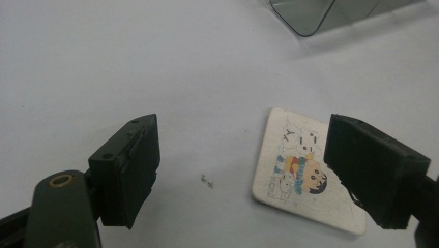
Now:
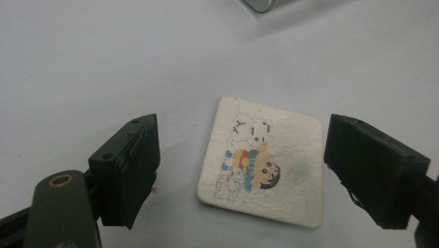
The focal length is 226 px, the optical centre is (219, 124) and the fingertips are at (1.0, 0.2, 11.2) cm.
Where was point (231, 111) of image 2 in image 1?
[281, 120]
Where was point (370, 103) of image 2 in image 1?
[405, 127]
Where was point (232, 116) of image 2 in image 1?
[282, 125]
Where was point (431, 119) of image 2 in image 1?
out of view
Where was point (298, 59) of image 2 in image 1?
[337, 81]
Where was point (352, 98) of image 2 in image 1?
[388, 120]
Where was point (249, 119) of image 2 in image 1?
[297, 129]
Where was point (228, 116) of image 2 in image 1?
[278, 125]
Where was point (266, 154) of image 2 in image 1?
[314, 162]
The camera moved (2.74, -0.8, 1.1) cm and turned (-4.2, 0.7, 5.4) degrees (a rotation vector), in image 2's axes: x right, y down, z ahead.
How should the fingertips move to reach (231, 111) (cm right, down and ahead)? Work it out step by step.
In image 1: (281, 120)
Lens distortion: small
Without the rotation = (281, 120) rotated by (4.2, -0.7, -5.4) degrees = (277, 98)
Shift in x = 277 - 231 = 46 px
Pixels from centre = 277 - 219 = 58 px
Depth = (focal length * move right - pixels from centre * move ahead) / shift = (226 * 2.74 - 58 * 1.1) / 46 = (619.24 - 63.8) / 46 = 555.44 / 46 = 12.1 cm
Right of the camera = (x - centre x) * depth / focal length = (231 - 219) * 12.1 / 226 = 0.6 cm
Down from the camera = (y - centre y) * depth / focal length = (111 - 124) * 12.1 / 226 = -0.7 cm
From the fingertips = (right, down, depth) - fingertips = (0.6, -0.7, 12.1) - (1.0, 0.2, 11.2) = (-0.4, -0.9, 0.9) cm
Would the fingertips close on that exact spot? maybe
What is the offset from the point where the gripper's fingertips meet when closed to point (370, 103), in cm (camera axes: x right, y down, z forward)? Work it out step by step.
In image 1: (405, 127)
Lens distortion: small
Without the rotation = (405, 127) rotated by (4.2, -0.7, -5.4) degrees = (400, 93)
Shift in x = 400 - 370 = 30 px
Pixels from centre = 400 - 219 = 181 px
Depth = (focal length * move right - pixels from centre * move ahead) / shift = (226 * 2.74 - 181 * 1.1) / 30 = (619.24 - 199.1) / 30 = 420.14 / 30 = 14.0 cm
Right of the camera = (x - centre x) * depth / focal length = (370 - 219) * 14.0 / 226 = 9.4 cm
Down from the camera = (y - centre y) * depth / focal length = (103 - 124) * 14.0 / 226 = -1.3 cm
From the fingertips = (right, down, depth) - fingertips = (9.4, -1.3, 14.0) - (1.0, 0.2, 11.2) = (8.4, -1.5, 2.8) cm
Would the fingertips close on that exact spot? no
